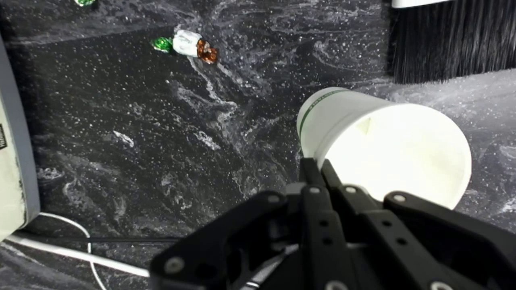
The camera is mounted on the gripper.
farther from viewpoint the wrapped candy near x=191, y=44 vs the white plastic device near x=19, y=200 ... the white plastic device
